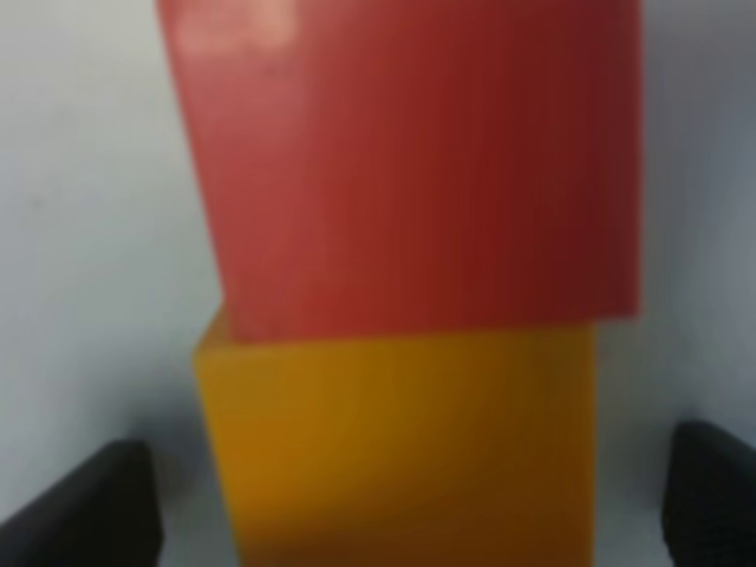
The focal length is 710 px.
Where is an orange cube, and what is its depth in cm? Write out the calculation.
Position in the image: (396, 449)
Edge pixels: (217, 453), (593, 446)
Apparent size = sqrt((593 - 217)^2 + (453 - 446)^2) = 376 px
Actual size: about 4.7 cm
Depth = focal length * actual size / apparent size = 710 * 4.7 / 376 = 8.9 cm
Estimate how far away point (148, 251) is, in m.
0.11
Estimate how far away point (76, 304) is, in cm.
11.6
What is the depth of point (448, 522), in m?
0.09
